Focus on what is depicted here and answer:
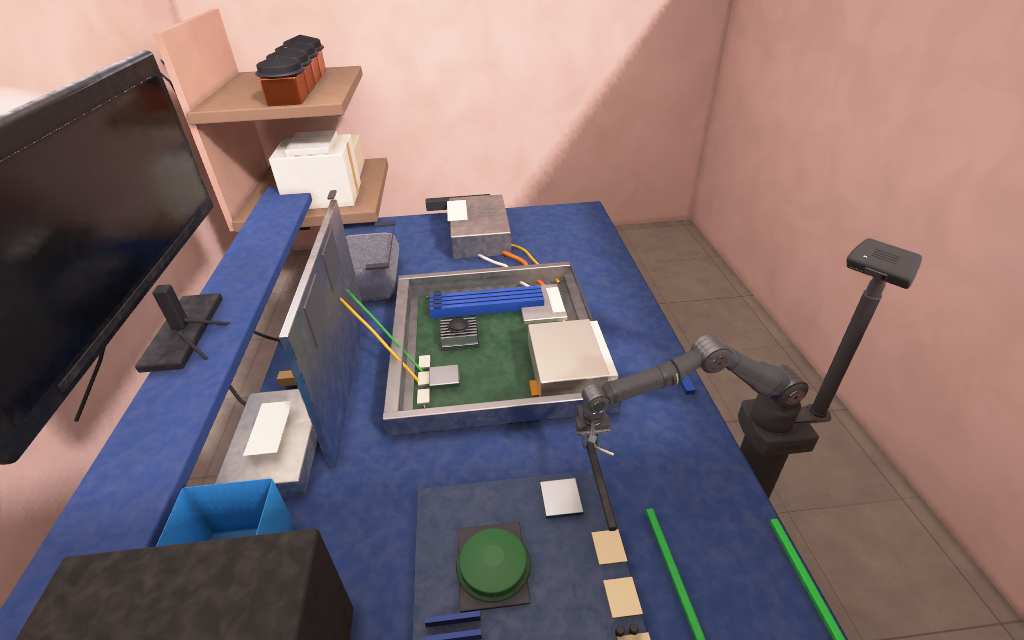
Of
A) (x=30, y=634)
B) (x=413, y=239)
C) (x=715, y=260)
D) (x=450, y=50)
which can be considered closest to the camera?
(x=30, y=634)

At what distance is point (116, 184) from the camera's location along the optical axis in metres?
2.062

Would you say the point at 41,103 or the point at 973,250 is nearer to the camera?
the point at 41,103

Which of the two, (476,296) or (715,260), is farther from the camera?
(715,260)

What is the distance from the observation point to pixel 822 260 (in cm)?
327.7

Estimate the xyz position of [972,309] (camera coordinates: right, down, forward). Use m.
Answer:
(2.008, -0.046, 2.320)

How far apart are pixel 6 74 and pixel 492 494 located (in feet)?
8.842

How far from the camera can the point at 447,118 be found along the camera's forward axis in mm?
4328

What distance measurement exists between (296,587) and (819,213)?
3384 mm

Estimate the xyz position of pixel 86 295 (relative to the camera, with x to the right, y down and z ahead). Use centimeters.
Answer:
(-147.8, -8.5, 184.9)

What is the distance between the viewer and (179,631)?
3.804 ft

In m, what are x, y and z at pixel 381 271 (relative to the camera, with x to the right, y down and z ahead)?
(-0.691, -0.257, 2.818)

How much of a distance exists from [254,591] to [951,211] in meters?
3.017

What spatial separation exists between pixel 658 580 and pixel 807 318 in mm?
2482

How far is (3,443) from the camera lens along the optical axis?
58.65 inches

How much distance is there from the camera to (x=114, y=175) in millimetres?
2055

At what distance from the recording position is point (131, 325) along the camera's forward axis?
9.656ft

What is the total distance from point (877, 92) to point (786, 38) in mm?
959

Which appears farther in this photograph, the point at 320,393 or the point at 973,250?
the point at 973,250

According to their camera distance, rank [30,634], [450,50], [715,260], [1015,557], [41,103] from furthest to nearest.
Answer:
1. [715,260]
2. [450,50]
3. [1015,557]
4. [41,103]
5. [30,634]

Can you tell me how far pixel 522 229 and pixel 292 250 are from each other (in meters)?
2.494

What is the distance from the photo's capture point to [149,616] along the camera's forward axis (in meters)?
1.187

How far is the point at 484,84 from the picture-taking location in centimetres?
420.3
